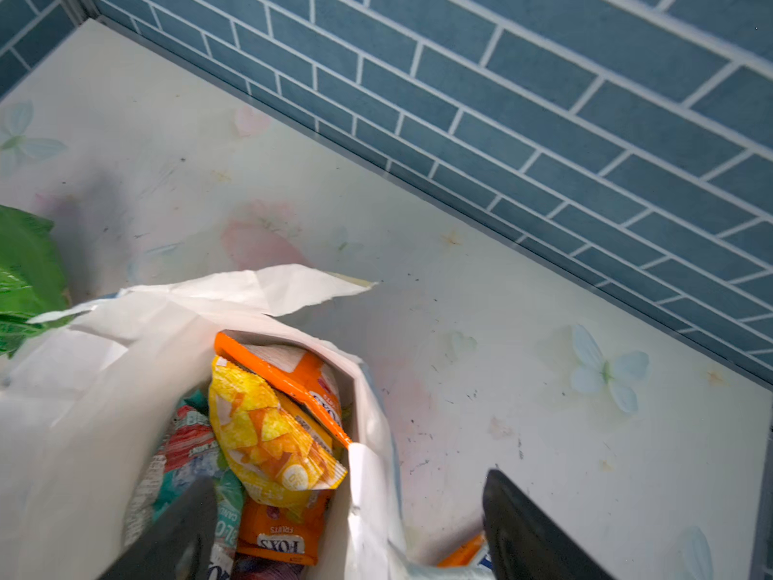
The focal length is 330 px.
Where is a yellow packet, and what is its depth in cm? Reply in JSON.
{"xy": [283, 466], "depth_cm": 23.2}
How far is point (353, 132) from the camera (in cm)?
47.4
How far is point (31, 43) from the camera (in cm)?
51.3
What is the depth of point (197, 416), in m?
0.247
